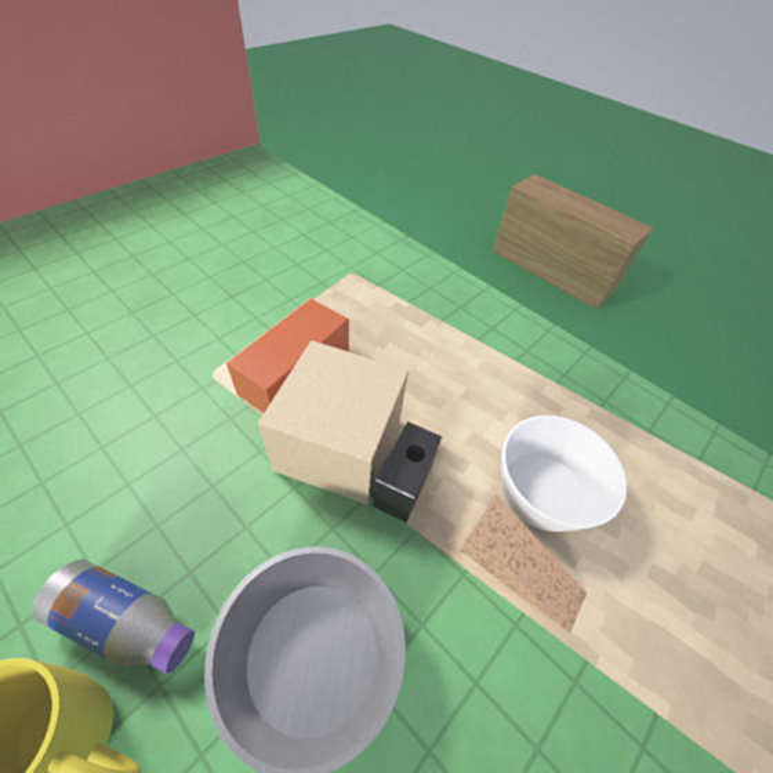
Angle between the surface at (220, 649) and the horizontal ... 79 deg
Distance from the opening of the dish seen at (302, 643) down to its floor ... 5.3 cm
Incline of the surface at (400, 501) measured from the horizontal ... 90 deg
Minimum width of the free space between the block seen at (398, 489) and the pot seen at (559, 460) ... 5.9 cm
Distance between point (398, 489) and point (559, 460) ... 20.2 cm
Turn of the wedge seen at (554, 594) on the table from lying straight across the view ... 38 deg
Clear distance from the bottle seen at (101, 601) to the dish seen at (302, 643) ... 2.8 cm
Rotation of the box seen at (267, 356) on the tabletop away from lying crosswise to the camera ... 55 deg
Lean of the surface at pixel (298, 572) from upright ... 14 deg
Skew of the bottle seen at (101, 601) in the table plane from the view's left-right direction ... 22 deg
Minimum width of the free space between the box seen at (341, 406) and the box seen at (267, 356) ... 1.3 cm
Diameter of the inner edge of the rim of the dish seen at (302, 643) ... 12.7 cm
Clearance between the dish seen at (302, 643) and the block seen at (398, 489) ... 6.5 cm
